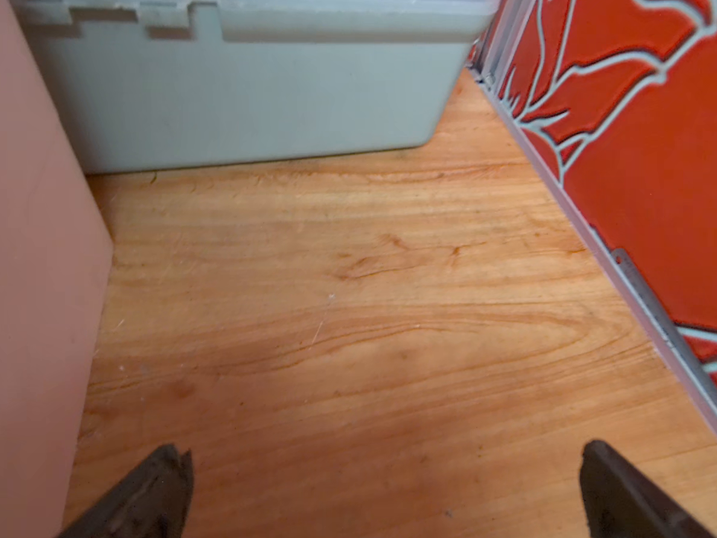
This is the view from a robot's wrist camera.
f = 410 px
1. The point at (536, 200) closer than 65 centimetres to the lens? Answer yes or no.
Yes
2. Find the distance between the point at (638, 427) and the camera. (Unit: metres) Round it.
0.21 metres
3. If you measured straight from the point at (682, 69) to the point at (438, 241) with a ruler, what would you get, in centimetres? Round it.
22 centimetres
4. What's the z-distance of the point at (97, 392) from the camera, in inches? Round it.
7 inches
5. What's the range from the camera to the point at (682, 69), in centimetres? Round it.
27 centimetres
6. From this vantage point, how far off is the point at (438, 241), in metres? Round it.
0.26 metres
